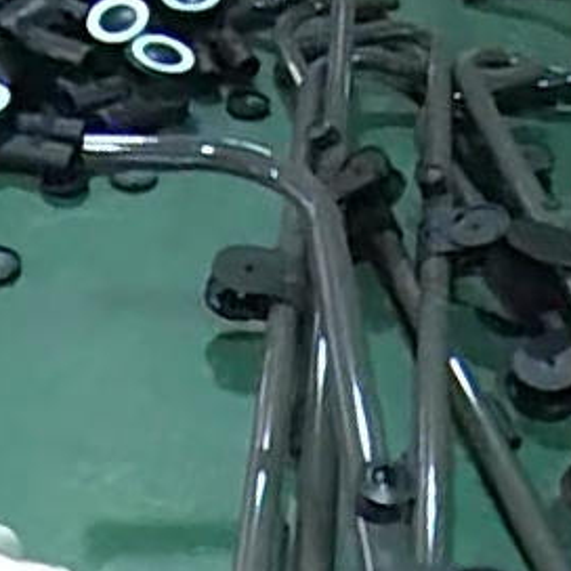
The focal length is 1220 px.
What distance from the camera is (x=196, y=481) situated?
2.222 ft

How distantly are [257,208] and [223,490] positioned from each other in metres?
0.215

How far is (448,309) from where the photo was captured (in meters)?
0.804

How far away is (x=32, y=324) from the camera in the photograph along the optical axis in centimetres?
76.9

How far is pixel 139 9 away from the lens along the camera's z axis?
0.926 m

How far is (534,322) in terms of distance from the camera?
79.0 cm

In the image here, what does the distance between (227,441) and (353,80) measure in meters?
0.384

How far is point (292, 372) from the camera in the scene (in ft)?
2.438

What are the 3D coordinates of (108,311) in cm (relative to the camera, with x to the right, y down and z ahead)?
(-11.5, 1.7, 78.6)

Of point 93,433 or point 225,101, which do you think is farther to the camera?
point 225,101

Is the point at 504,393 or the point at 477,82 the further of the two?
the point at 477,82

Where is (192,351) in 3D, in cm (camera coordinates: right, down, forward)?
(-5.8, 4.1, 76.0)

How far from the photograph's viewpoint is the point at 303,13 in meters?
0.999

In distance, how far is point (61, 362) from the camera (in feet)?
2.440

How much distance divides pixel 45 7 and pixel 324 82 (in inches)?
9.07

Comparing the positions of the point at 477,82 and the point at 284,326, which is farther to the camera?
the point at 477,82

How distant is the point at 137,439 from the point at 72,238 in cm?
18.7

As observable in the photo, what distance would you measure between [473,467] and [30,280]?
1.023 feet

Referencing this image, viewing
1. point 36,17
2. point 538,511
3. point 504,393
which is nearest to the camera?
point 538,511

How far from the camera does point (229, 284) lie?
0.730 metres

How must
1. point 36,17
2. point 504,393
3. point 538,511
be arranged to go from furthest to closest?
1. point 36,17
2. point 504,393
3. point 538,511

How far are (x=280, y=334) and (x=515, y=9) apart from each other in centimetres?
50.7

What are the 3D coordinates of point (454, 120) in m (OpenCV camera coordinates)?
(0.127, -0.124, 0.917)
